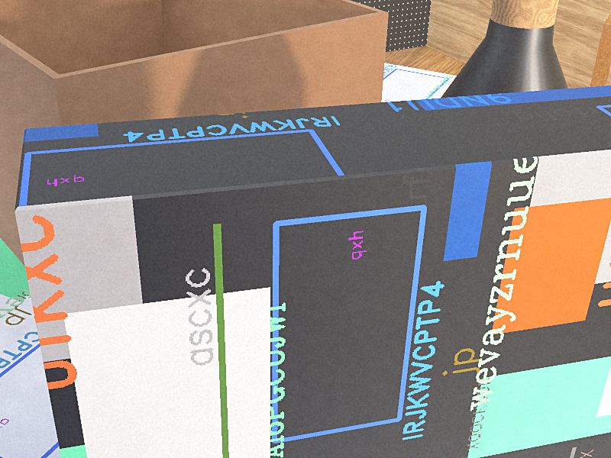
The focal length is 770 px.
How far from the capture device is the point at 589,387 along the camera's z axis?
283 mm

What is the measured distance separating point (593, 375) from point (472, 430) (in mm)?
49

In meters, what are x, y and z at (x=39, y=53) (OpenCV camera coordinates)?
(-0.307, -0.203, 0.892)

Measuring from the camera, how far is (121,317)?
215mm

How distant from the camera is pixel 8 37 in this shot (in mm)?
863

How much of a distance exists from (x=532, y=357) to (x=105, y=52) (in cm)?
79.3

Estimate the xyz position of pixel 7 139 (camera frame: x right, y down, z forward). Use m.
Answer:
(-0.243, -0.073, 0.628)

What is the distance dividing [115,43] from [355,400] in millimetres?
788

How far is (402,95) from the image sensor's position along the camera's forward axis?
1.114 meters

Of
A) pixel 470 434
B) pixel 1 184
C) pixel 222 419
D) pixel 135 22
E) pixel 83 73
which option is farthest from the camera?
pixel 135 22

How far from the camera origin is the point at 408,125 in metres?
0.244

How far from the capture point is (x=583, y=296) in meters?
0.259

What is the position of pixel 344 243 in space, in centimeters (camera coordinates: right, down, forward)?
(1.1, 0.4, 22.3)

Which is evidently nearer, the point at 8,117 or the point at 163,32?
the point at 8,117

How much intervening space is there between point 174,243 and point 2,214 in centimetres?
56.2

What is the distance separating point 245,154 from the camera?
0.729ft

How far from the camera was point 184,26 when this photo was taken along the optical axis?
3.066 feet

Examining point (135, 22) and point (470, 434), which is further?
point (135, 22)

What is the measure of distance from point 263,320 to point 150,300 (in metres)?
0.034

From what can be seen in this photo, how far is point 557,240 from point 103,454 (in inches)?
6.16

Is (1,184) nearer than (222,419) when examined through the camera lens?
No

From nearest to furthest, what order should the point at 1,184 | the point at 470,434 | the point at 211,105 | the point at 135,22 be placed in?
the point at 470,434
the point at 211,105
the point at 1,184
the point at 135,22

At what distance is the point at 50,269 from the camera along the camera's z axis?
0.202 m
